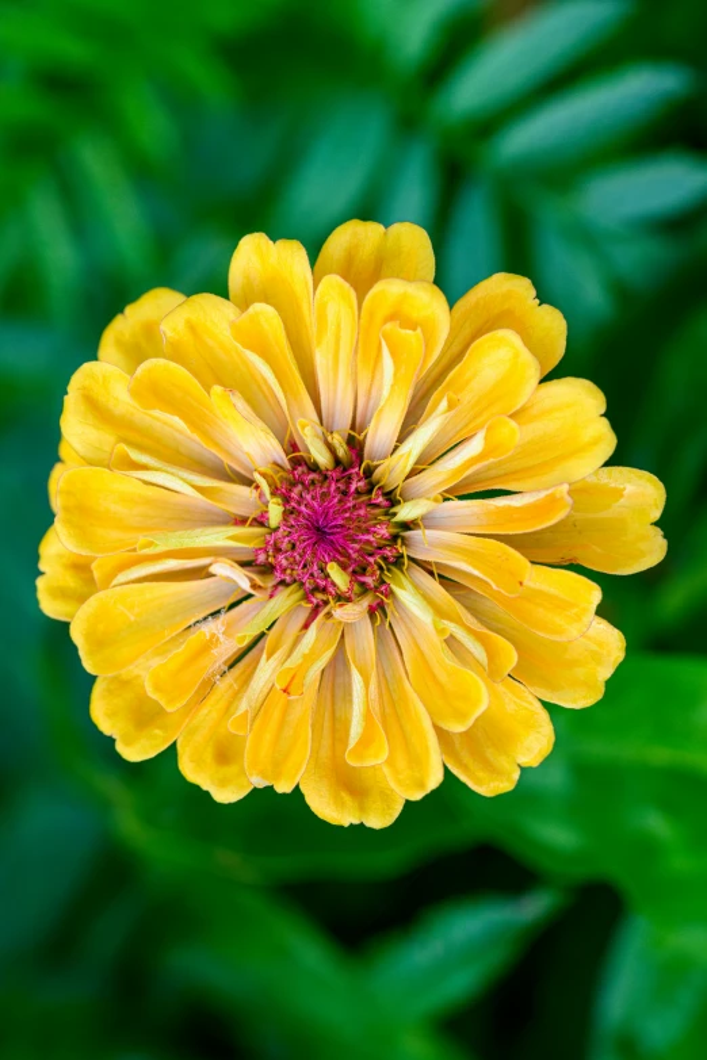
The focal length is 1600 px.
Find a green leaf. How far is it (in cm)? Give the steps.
Position in the image: (589, 117)
Opposite edges: (492, 160), (690, 73)
Span in the image = √((690 - 492)² + (160 - 73)²) = 216 px
True span ≈ 3.1 cm
Distance = focal length · true span / span in the image = 1600 · 3.1 / 216 = 23.0 cm
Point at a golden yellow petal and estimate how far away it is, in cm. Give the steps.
Position in the image: (333, 768)
Opposite edges: (327, 666), (358, 823)
Span in the image = √((358 - 327)² + (823 - 666)²) = 160 px
True span ≈ 1.8 cm
Distance = focal length · true span / span in the image = 1600 · 1.8 / 160 = 18.0 cm
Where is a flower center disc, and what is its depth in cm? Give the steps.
Position in the image: (331, 534)
Opposite edges: (302, 460), (346, 600)
Span in the image = √((346 - 302)² + (600 - 460)²) = 147 px
True span ≈ 1.8 cm
Distance = focal length · true span / span in the image = 1600 · 1.8 / 147 = 19.6 cm
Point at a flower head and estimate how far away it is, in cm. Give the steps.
Position in the image: (341, 530)
Opposite edges: (54, 497), (661, 557)
Span in the image = √((661 - 54)² + (557 - 497)²) = 610 px
True span ≈ 6.9 cm
Distance = focal length · true span / span in the image = 1600 · 6.9 / 610 = 18.1 cm
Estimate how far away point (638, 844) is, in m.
0.212
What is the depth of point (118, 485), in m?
0.184
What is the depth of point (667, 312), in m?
0.255
